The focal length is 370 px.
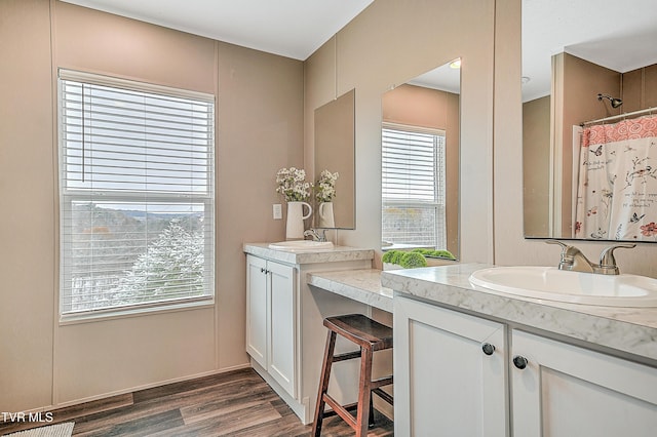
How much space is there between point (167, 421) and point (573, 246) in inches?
87.6

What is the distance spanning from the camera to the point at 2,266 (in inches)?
84.9

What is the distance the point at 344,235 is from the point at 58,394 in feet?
6.70

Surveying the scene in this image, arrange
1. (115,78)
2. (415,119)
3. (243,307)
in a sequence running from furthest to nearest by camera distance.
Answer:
1. (243,307)
2. (115,78)
3. (415,119)

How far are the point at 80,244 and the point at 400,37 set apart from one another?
231 centimetres

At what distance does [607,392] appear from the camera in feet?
2.60

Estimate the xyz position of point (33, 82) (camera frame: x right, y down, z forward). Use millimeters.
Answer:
(-1759, -810, 2230)

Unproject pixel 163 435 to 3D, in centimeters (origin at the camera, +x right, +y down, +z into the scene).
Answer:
(-88, 116, 200)

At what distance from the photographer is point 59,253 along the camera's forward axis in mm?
2287

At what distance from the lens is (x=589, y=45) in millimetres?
1327

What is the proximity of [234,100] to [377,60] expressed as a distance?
1163 millimetres

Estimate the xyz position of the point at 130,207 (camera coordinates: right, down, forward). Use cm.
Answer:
(-132, -7, 251)

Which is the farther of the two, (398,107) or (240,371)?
(240,371)

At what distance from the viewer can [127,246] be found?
249 centimetres

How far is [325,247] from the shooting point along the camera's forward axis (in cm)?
248

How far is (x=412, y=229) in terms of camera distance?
207cm

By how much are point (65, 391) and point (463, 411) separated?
7.88 ft

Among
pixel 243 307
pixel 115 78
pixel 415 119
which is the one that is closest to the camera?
pixel 415 119

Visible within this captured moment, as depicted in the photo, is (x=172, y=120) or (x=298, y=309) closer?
(x=298, y=309)

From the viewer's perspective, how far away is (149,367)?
2.55 m

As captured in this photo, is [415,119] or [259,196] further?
[259,196]

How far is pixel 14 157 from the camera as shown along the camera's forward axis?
85.9 inches

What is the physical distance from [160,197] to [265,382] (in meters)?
1.48
